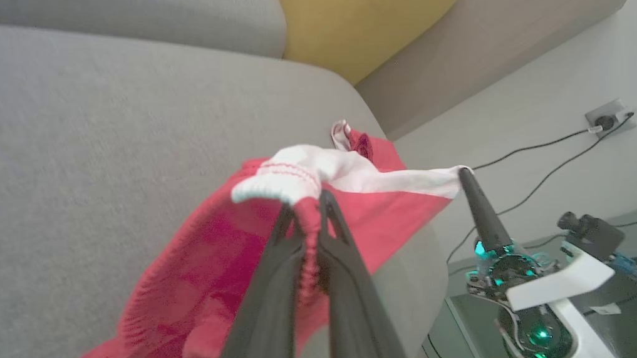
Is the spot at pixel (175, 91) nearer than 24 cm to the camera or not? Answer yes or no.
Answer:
No.
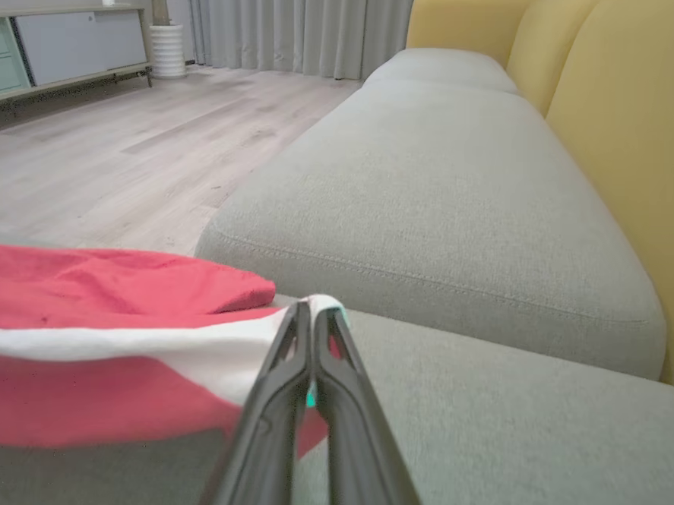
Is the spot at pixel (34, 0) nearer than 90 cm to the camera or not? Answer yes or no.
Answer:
No.
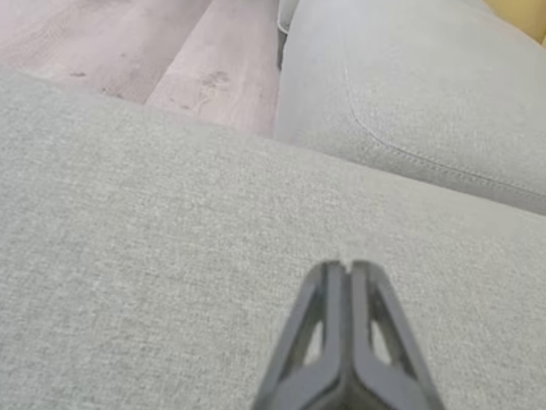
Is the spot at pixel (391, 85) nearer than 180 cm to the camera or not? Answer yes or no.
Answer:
Yes.
